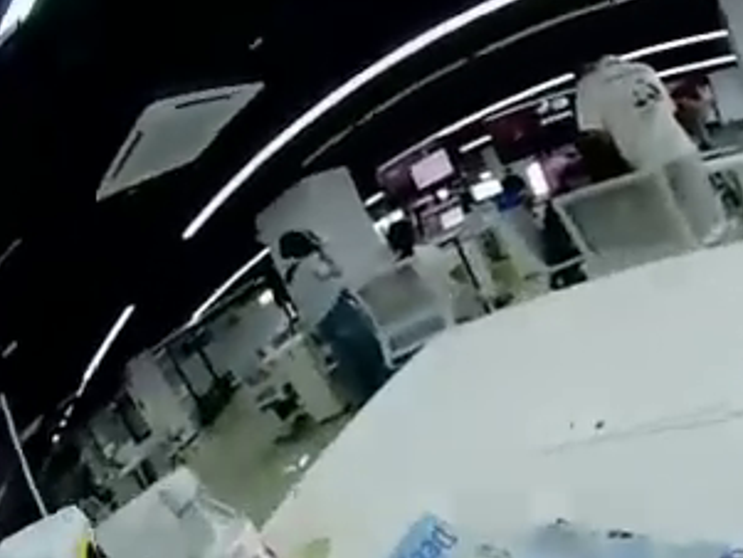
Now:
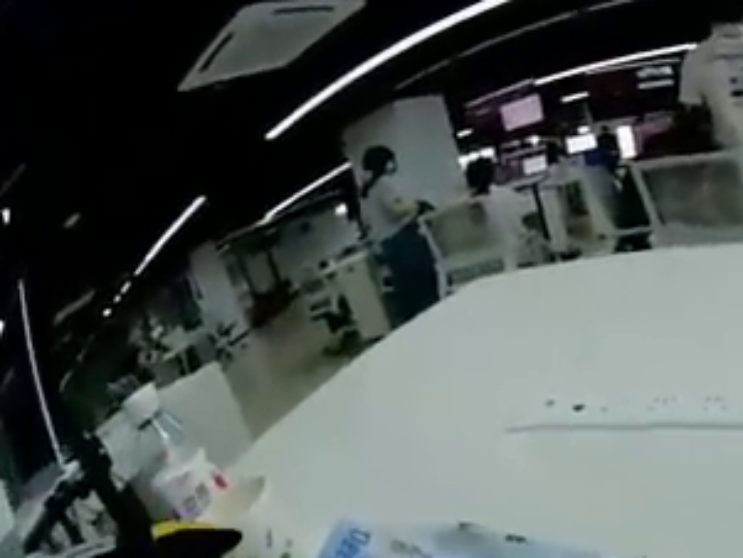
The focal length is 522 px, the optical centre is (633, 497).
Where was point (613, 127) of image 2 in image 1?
[519, 167]
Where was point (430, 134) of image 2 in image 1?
[341, 207]
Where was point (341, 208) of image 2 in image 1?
[267, 296]
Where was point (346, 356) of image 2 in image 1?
[301, 441]
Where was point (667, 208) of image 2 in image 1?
[594, 236]
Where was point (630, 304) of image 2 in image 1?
[603, 328]
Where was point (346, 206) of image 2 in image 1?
[272, 292]
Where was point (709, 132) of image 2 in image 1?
[618, 153]
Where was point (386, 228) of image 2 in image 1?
[318, 306]
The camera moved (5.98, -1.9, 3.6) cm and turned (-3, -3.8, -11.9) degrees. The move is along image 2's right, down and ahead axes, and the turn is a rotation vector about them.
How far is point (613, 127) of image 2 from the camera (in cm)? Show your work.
Match in image 1: (519, 167)
Lens distortion: too large to triangulate
Depth ≈ 263.1 cm
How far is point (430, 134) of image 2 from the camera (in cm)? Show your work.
Match in image 1: (341, 207)
Lens distortion: too large to triangulate
Depth ≈ 450.7 cm
